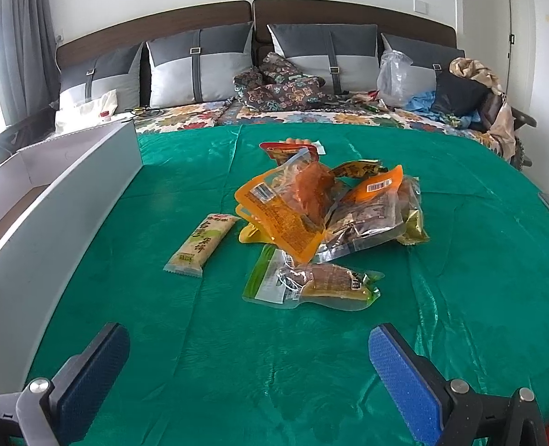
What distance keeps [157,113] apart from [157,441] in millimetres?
1321

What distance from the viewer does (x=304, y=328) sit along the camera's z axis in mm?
224

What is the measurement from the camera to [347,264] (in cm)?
27.7

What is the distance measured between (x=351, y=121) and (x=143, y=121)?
33.85 inches

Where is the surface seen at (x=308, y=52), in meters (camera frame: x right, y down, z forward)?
(0.189, -0.861, 1.237)

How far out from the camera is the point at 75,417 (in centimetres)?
5.1

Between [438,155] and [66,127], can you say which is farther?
[66,127]

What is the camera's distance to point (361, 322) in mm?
224

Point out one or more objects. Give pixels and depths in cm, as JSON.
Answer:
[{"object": "long white box", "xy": [28, 240], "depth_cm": 19.4}, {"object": "pale green bar packet", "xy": [200, 244], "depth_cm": 29.2}]

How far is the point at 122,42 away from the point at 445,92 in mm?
1798

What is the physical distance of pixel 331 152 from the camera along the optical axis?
516 mm

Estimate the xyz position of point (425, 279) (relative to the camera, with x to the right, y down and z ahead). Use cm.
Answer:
(15.4, 5.4, 25.4)

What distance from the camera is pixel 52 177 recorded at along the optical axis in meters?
0.465

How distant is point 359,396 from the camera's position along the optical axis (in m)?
0.172

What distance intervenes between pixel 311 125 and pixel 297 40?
2.942 feet

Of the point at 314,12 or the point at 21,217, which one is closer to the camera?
the point at 21,217

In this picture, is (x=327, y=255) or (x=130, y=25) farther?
(x=130, y=25)

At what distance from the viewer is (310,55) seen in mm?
1240
